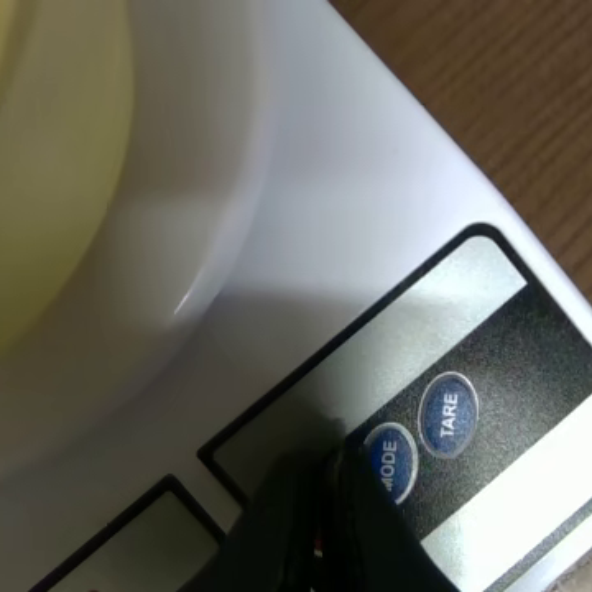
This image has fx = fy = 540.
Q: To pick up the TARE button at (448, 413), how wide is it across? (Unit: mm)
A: Approx. 11 millimeters.
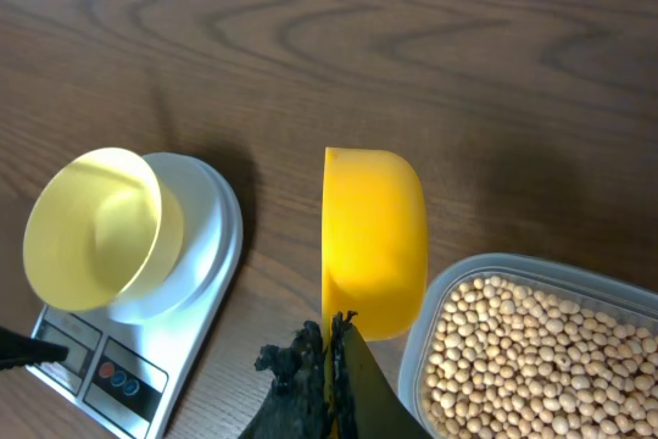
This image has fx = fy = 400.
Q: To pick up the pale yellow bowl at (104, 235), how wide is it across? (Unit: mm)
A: Approx. 116 millimeters.
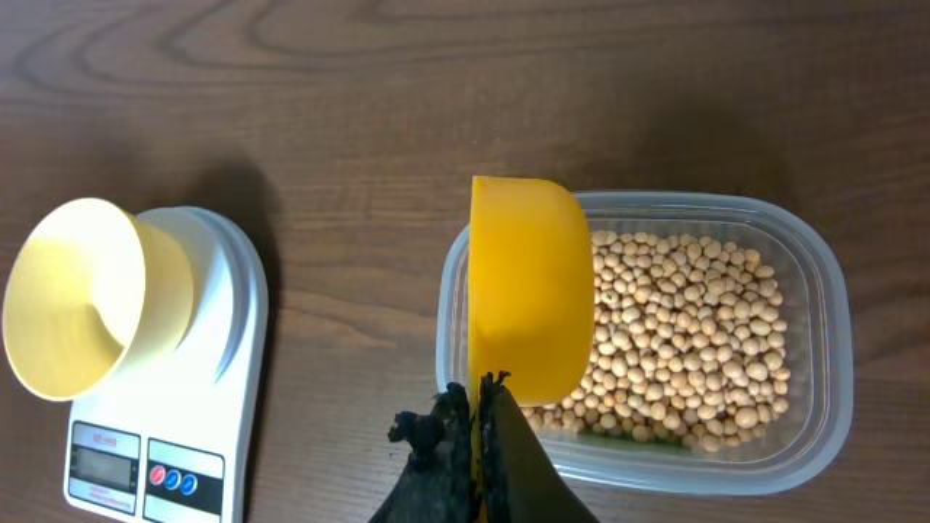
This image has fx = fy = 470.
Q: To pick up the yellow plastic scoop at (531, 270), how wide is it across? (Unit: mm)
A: Approx. 31 millimeters.
